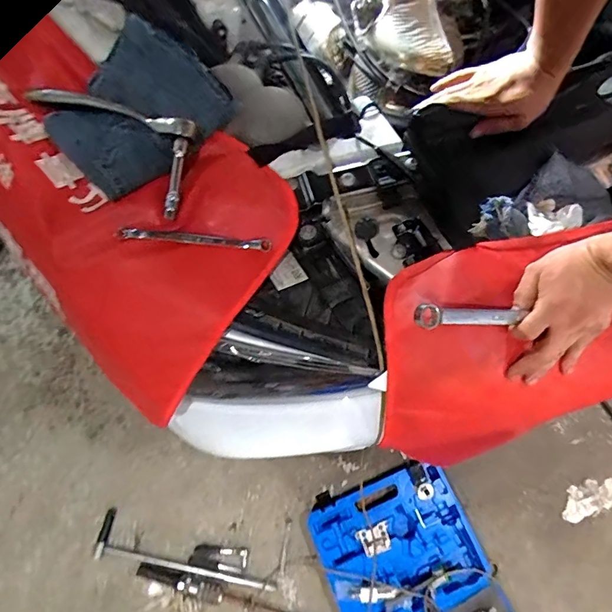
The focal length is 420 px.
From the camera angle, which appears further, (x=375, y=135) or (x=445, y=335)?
(x=375, y=135)

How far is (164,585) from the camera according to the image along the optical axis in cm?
109.9

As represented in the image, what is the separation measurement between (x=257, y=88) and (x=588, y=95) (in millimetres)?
441

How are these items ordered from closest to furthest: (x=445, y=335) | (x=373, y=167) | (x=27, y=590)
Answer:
1. (x=445, y=335)
2. (x=373, y=167)
3. (x=27, y=590)

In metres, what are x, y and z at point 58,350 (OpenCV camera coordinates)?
(-0.791, 0.142, 1.331)

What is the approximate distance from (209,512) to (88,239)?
978 millimetres

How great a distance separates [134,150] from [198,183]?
0.257 ft

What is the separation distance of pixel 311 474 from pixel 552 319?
3.217 feet

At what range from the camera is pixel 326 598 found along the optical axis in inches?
43.29

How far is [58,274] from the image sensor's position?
492mm

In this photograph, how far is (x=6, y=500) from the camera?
1.190 metres

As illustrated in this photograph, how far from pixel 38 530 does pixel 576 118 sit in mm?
1543

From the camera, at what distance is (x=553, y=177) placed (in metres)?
0.541

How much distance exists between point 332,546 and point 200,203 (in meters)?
1.005

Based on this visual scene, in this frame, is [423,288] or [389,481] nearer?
[423,288]

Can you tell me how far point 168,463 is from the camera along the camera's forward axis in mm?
1218

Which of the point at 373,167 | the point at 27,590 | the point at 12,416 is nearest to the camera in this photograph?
the point at 373,167

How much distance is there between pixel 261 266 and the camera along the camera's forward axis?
50.6cm

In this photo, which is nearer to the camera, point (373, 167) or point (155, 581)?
point (373, 167)

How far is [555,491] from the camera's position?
1.235 metres

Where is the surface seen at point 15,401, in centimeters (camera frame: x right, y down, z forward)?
(-86.3, 28.4, 123.7)

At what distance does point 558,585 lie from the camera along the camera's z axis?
1140mm

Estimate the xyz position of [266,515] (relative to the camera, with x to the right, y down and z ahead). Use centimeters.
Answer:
(-11.3, 59.6, 118.9)
